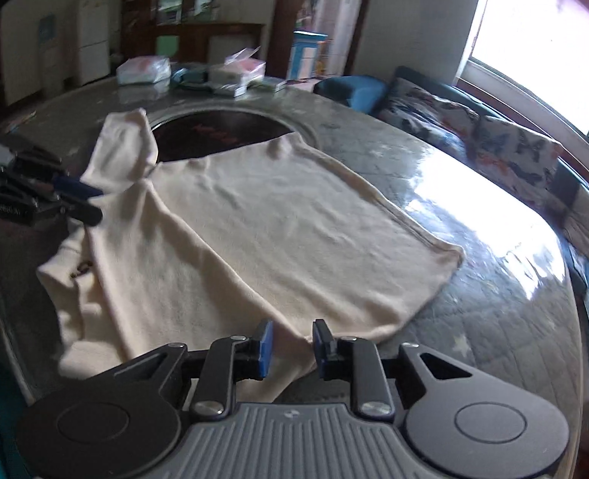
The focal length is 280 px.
(1) How much deeper does the spot at pixel (260, 34) sit in the image than the spot at pixel (283, 379)? Reply in plain English.
Solution: Along the optical axis, the spot at pixel (260, 34) lies beyond the spot at pixel (283, 379) by 199.2 centimetres.
(2) Is the spot at pixel (255, 376) more in the foreground than the spot at pixel (224, 227)? (yes/no)
Solution: Yes.
(3) Compute the depth difference, the spot at pixel (361, 292) minus the spot at pixel (456, 369). Reply in plain English.
Solution: The additional distance from the camera to the spot at pixel (361, 292), beyond the spot at pixel (456, 369), is 15.2 centimetres.
(4) How far would I have to move to get from the spot at pixel (456, 369) to the spot at pixel (255, 376) in a straight line? Reply in plain English.
Solution: The 3D distance between the spot at pixel (456, 369) and the spot at pixel (255, 376) comes to 6.7 centimetres.
(5) Find the real distance, not the image one, between the spot at pixel (224, 227) and the spot at pixel (283, 379). Reply in plain English.
Solution: The spot at pixel (283, 379) lies at a distance from the spot at pixel (224, 227) of about 14.5 centimetres.
(6) Depth estimate for the spot at pixel (434, 139), please. Reply in plain English.
Solution: Seen from the camera, the spot at pixel (434, 139) lies at a depth of 144.2 centimetres.
(7) Judging from the image, how far is the spot at pixel (361, 292) from the spot at pixel (434, 139)? Reply in plain English.
Solution: Measured point to point, the spot at pixel (361, 292) and the spot at pixel (434, 139) are 157.7 centimetres apart.
